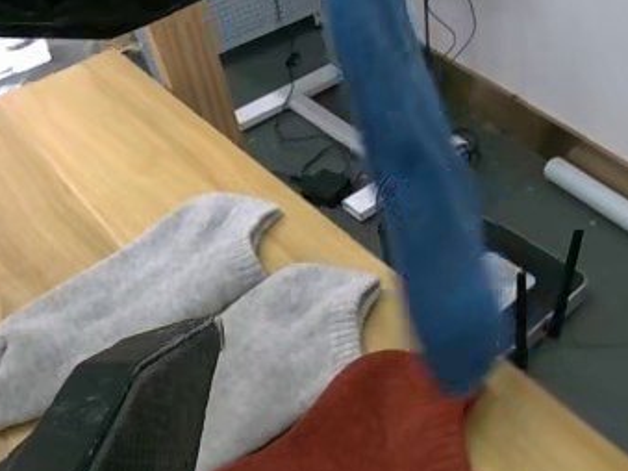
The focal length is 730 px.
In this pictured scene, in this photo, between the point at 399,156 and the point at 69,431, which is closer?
the point at 69,431

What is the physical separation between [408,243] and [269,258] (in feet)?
0.471

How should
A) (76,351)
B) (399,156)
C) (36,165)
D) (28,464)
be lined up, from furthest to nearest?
(36,165), (76,351), (399,156), (28,464)

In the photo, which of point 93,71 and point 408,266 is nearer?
point 408,266

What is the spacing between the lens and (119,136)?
506mm

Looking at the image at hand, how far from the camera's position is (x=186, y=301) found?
35.8 cm

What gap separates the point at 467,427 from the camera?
0.970 feet

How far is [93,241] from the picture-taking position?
42.6 centimetres

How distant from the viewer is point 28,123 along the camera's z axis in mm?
541

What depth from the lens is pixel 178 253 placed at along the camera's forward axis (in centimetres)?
38.8

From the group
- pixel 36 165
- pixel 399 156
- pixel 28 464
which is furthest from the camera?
pixel 36 165

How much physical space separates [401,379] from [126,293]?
0.151 metres

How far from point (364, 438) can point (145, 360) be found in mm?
226

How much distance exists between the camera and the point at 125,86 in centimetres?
55.7

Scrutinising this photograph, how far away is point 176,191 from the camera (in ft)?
1.466

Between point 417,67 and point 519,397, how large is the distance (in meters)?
0.153

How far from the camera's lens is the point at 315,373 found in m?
0.314

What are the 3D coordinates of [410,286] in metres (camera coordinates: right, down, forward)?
(0.034, 0.018, 0.254)

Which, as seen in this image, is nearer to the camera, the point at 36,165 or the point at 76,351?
the point at 76,351

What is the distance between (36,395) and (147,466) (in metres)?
0.294

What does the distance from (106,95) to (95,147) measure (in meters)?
0.068

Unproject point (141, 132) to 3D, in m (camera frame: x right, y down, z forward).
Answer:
(-0.114, -0.069, 0.504)

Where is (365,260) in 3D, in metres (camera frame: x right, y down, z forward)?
(0.026, 0.013, 0.365)
